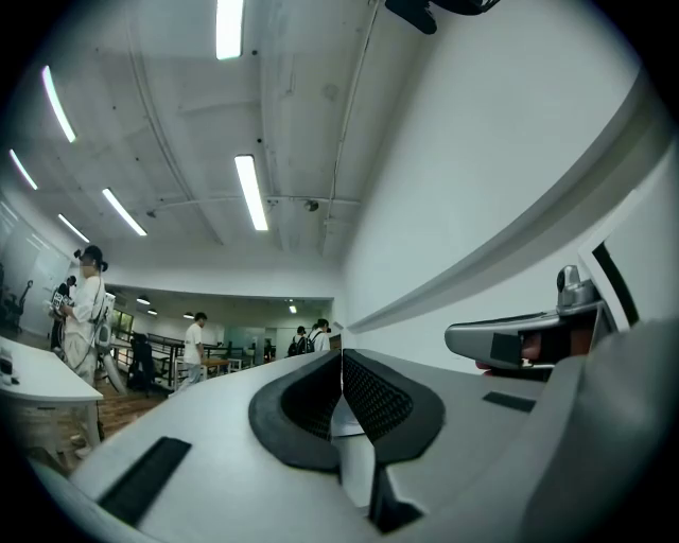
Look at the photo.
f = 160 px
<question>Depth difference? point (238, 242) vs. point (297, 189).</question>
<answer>1.08 m</answer>
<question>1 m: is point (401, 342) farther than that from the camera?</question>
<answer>yes</answer>
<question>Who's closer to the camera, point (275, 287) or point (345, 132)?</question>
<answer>point (345, 132)</answer>
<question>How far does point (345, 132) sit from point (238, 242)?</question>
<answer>3.20 m</answer>
